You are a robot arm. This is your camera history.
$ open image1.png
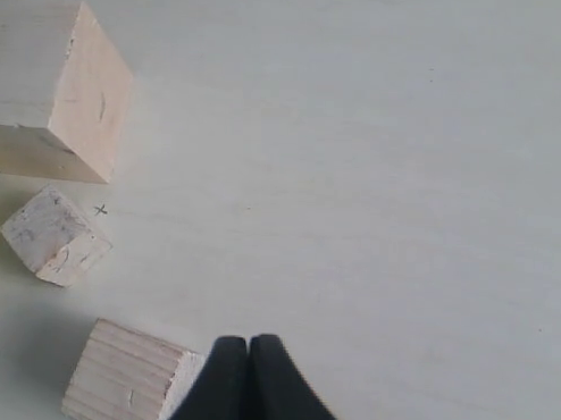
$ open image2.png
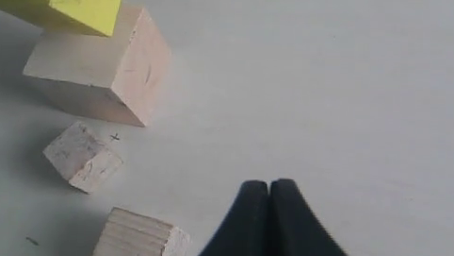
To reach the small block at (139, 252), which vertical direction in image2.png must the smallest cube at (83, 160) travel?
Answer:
Down.
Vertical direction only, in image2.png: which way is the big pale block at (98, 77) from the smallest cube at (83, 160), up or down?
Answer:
Up.
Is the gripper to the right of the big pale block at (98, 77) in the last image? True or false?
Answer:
True.
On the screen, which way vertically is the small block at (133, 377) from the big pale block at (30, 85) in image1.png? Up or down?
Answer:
Down.
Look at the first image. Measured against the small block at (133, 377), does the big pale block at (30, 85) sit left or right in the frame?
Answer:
Left.
